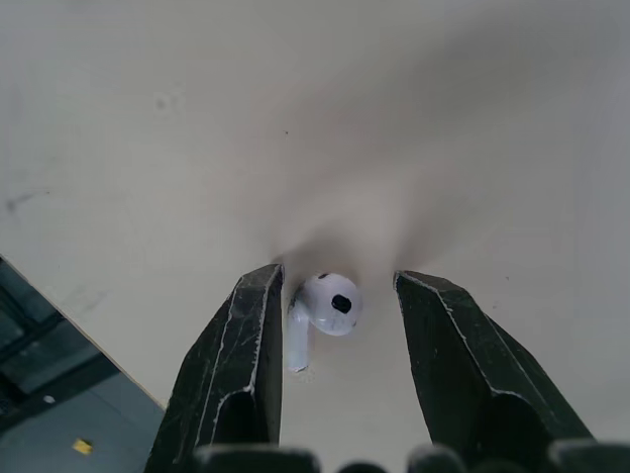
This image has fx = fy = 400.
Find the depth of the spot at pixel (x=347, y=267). 110 mm.
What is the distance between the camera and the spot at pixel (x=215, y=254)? 108 mm.
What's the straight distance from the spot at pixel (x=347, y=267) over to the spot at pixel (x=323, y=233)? 12 mm.
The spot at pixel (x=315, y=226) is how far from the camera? 105 mm.
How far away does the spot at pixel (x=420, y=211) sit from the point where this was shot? 105 mm.
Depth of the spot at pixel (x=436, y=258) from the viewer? 109 mm.
